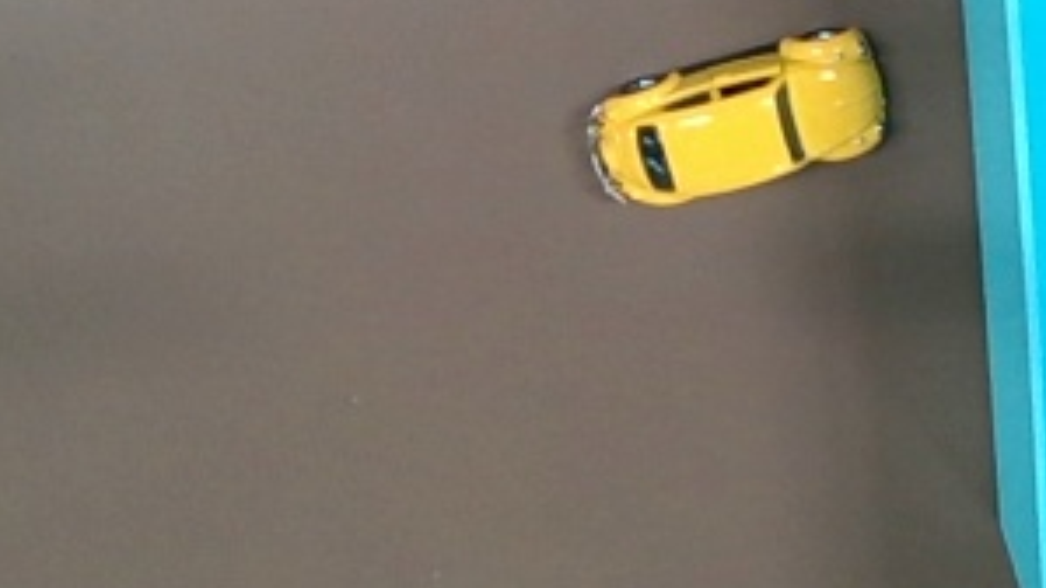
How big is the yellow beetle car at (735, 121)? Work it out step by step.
True size ≈ 10.9 cm
Edge pixels: (596, 161), (883, 80)
Size in pixels = √((883 - 596)² + (161 - 80)²) = 298 px
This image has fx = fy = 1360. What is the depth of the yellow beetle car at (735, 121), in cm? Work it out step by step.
Depth = focal length × true size / size in pixels = 1360 × 10.9 / 298 = 49.7 cm
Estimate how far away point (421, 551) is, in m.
0.57
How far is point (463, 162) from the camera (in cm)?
51.8
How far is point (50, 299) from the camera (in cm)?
53.1
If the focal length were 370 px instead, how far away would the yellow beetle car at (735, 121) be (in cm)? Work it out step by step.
Depth = focal length × true size / size in pixels = 370 × 10.9 / 298 = 13.5 cm
